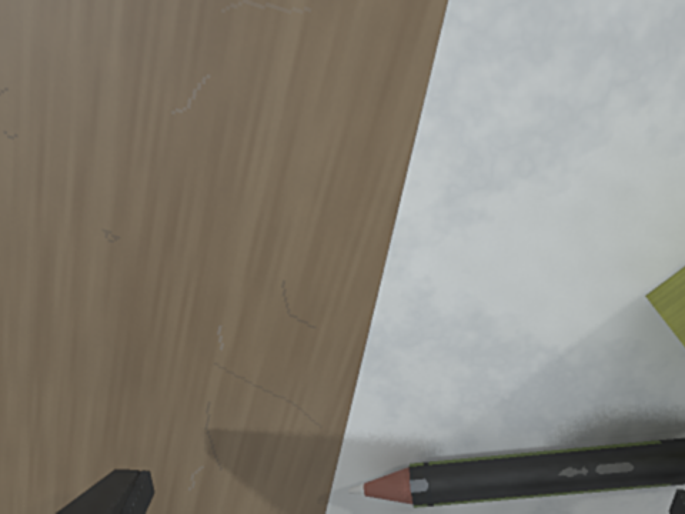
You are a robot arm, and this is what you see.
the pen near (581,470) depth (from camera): 10.8 cm
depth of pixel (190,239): 10.2 cm
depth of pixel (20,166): 9.9 cm
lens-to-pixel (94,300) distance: 11.0 cm
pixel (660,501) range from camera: 12.0 cm
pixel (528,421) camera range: 11.3 cm
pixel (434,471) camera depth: 11.4 cm
